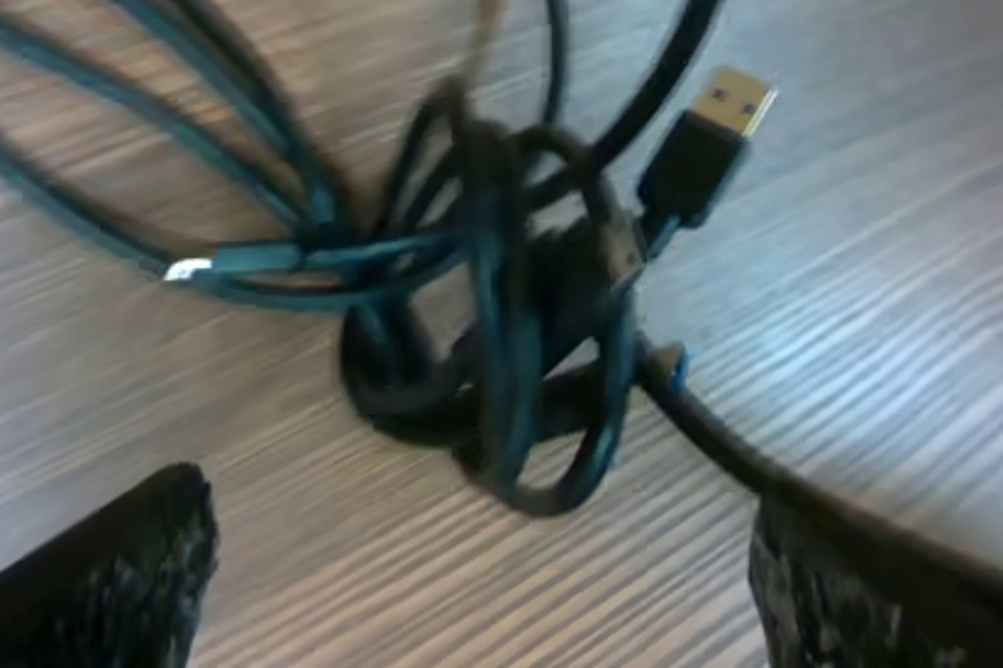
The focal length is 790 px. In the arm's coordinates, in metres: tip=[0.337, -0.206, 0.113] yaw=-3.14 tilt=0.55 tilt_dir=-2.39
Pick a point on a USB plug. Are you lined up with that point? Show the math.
USB plug: pixel (711, 145)
Spot straight below the gripper: (294, 316)
Offset right in the picture ≈ 0.062 m
Offset up in the picture ≈ 0.046 m
Picture right, in the arm's axes = (cos(yaw), sin(yaw)) = (cos(-3.14), sin(-3.14)) = (-1.000, -0.002)
Picture up, in the arm's axes = (-sin(yaw), cos(yaw)) = (0.002, -1.000)
Move = offset right · picture right + offset up · picture up = 0.062 · (-1.000, -0.002) + 0.046 · (0.002, -1.000) = (-0.062, -0.046) m
Goal = tip + move = (0.337, -0.206) + (-0.062, -0.046) = (0.275, -0.252) m
Length of the move = √((-0.062)² + (-0.046)²) = 0.077 m
Lined up (within 0.02 m)? 0.077 ≥ 0.02, so no
